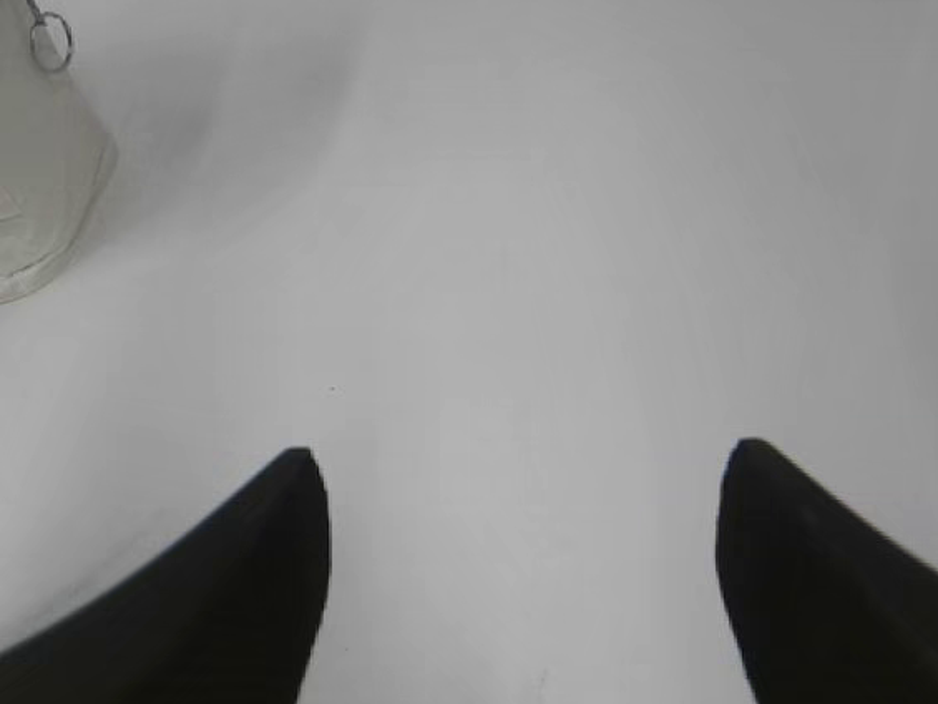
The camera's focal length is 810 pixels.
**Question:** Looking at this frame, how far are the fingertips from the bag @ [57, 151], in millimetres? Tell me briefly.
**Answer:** The Euclidean distance from the gripper fingertips to the bag @ [57, 151] is 355 mm.

